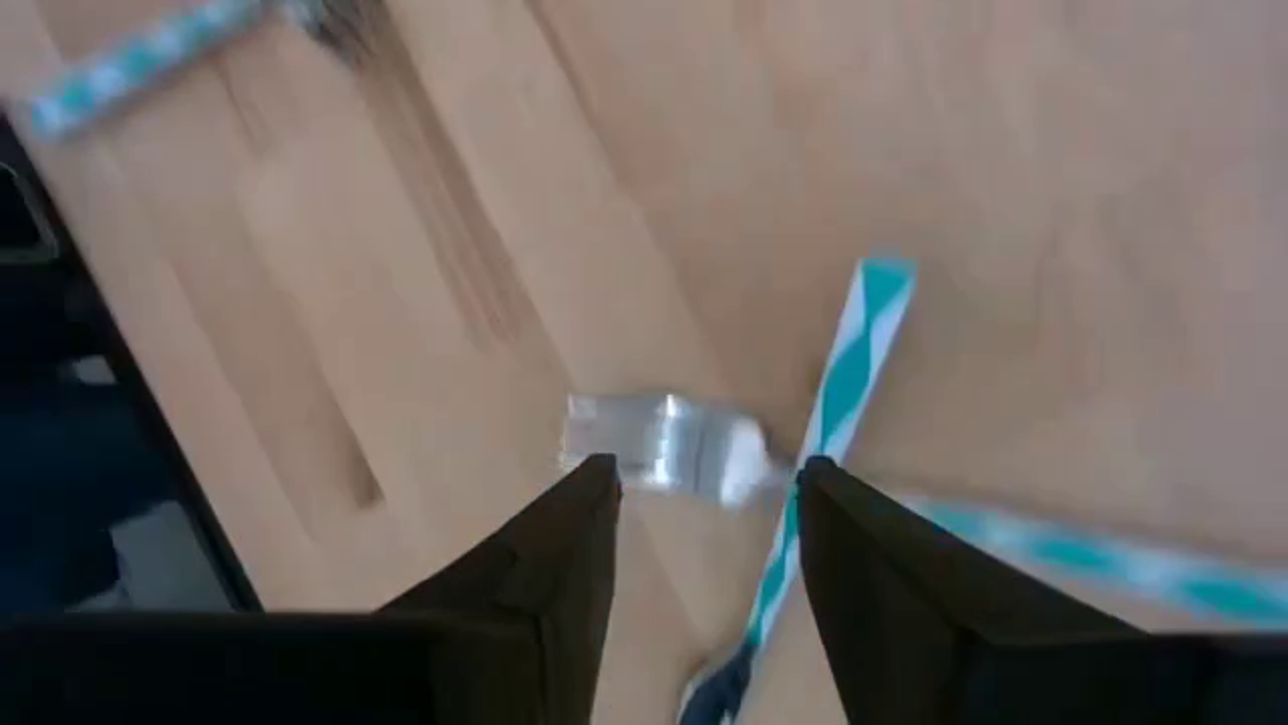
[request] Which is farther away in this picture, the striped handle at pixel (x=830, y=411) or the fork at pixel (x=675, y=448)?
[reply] The fork.
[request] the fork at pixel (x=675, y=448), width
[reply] Roughly 3.0 cm.
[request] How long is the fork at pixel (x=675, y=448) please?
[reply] Roughly 7.0 cm.
